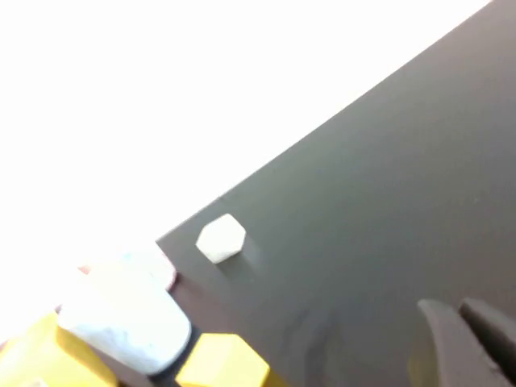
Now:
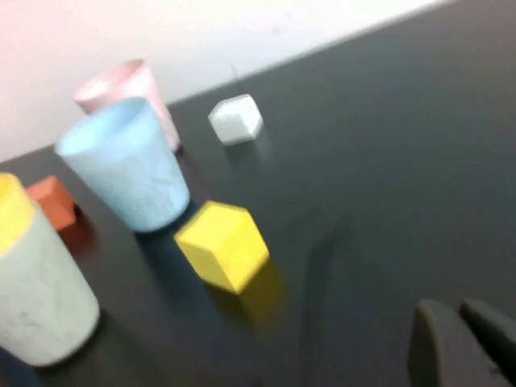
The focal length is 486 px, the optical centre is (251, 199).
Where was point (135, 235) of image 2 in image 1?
[148, 377]
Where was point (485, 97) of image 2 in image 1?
[430, 161]
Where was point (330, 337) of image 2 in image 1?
out of view
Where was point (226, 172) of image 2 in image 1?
[220, 291]
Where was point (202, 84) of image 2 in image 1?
[190, 205]
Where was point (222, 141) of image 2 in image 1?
[212, 261]
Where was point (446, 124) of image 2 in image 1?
[401, 196]
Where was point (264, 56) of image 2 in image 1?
[238, 166]
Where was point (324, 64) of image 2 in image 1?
[289, 162]
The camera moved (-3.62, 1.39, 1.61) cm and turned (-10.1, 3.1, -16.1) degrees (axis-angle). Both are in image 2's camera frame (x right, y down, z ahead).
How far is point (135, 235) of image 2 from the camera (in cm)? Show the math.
Same point in image 1: (148, 377)
Lens distortion: small
Without the rotation = (148, 377) rotated by (10.1, -3.1, 16.1) degrees = (93, 250)
Disparity in x = 93 - 135 = -42 px
Pixels from centre = 93 - 251 = -158 px
Depth = (focal length · move right - pixels from centre · move ahead) / disparity = (486 · (-3.62) - (-158) · 1.61) / (-42) = (-1759.32 - (-254.38)) / (-42) = -1504.94 / (-42) = 35.8 cm
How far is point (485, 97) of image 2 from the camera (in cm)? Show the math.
Same point in image 1: (430, 161)
Lens distortion: small
Without the rotation = (430, 161) rotated by (10.1, -3.1, 16.1) degrees = (420, 124)
Disparity in x = 420 - 485 = -65 px
Pixels from centre = 420 - 251 = 169 px
Depth = (focal length · move right - pixels from centre · move ahead) / disparity = (486 · (-3.62) - 169 · 1.61) / (-65) = (-1759.32 - 272.09) / (-65) = -2031.41 / (-65) = 31.3 cm
